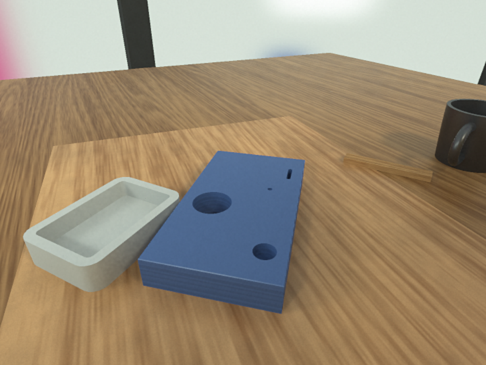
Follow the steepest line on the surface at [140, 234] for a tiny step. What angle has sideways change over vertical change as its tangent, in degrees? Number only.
0
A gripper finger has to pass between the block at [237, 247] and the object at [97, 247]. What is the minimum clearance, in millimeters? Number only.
4
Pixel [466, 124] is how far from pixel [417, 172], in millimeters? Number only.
75
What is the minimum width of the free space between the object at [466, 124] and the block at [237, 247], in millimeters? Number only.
154
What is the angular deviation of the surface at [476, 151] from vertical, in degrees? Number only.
5
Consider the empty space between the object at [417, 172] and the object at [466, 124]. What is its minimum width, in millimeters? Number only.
17
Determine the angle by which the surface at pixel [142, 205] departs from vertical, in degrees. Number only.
90
